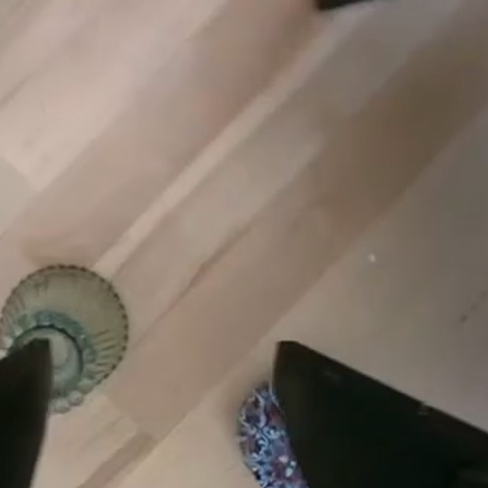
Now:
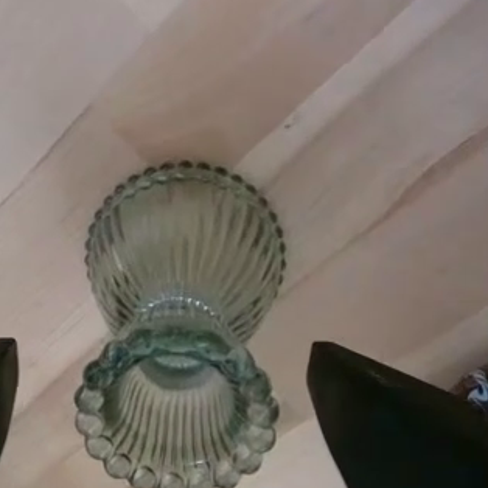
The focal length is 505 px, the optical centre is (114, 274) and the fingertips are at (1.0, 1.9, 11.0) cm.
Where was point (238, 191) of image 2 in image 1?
[94, 281]
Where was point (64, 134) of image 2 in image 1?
out of view
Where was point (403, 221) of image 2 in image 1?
[192, 298]
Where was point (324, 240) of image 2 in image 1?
[148, 312]
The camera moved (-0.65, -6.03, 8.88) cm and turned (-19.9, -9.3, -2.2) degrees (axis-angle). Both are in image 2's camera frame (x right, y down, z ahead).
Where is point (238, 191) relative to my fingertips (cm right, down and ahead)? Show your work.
Match in image 1: (94, 281)
Lens distortion: small
Without the rotation = (94, 281) rotated by (19.9, 9.3, 2.2) degrees = (182, 99)
Disparity in y = 99 - 191 = -92 px
Pixels from centre = 99 - 274 = -175 px
Depth = (focal length * move down - pixels from centre * move ahead) / disparity = (505 * (-6.03) - (-175) * 8.88) / (-92) = (-3045.15 - (-1554)) / (-92) = -1491.15 / (-92) = 16.2 cm
Right of the camera = (x - centre x) * depth / focal length = (238 - 114) * 16.2 / 505 = 4.0 cm
Down from the camera = (y - centre y) * depth / focal length = (191 - 274) * 16.2 / 505 = -2.7 cm
Offset = (right, down, depth) - fingertips = (4.0, -2.7, 16.2) - (1.0, 1.9, 11.0) = (3.0, -4.6, 5.2) cm
Between the fingers? no
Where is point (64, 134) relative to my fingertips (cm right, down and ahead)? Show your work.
Match in image 1: out of view, so can't triangulate
Depth by eye: about 16.8 cm
Right of the camera = (x - centre x) * depth / focal length = (64 - 114) * 16.8 / 505 = -1.7 cm
Down from the camera = (y - centre y) * depth / focal length = (134 - 274) * 16.8 / 505 = -4.7 cm
Offset = (right, down, depth) - fingertips = (-1.7, -4.7, 16.8) - (1.0, 1.9, 11.0) = (-2.7, -6.6, 5.8) cm
Between the fingers? no
